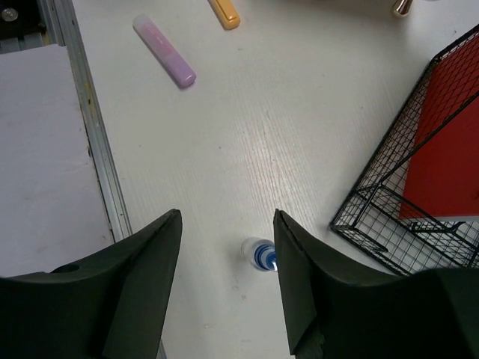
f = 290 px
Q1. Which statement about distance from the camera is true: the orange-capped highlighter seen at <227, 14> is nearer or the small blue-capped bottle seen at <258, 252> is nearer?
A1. the small blue-capped bottle is nearer

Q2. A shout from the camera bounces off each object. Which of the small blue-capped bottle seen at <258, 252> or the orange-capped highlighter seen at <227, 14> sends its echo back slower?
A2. the orange-capped highlighter

